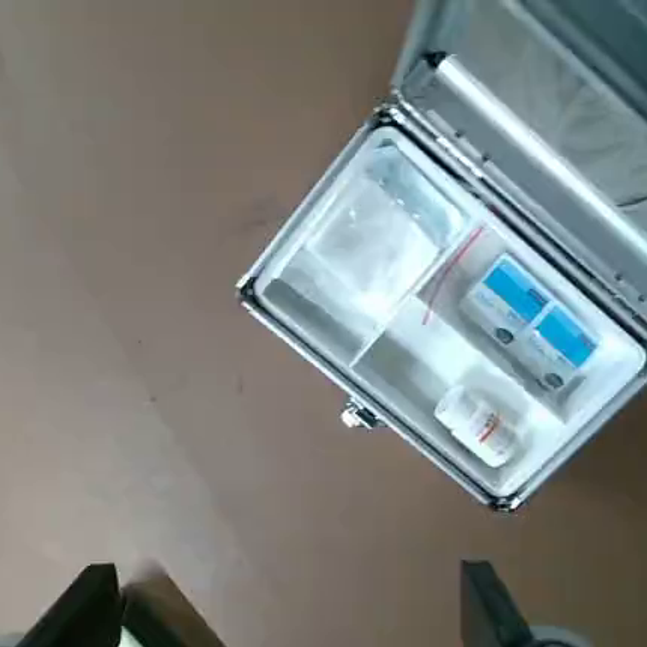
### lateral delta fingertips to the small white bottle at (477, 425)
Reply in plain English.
I need to move sideways to line up with the small white bottle at (477, 425), and the move is 11.4 cm to the right.

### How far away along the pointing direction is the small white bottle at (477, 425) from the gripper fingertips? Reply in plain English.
The small white bottle at (477, 425) lies ahead of the gripper tips, along the gripper axis, by 25.7 cm.

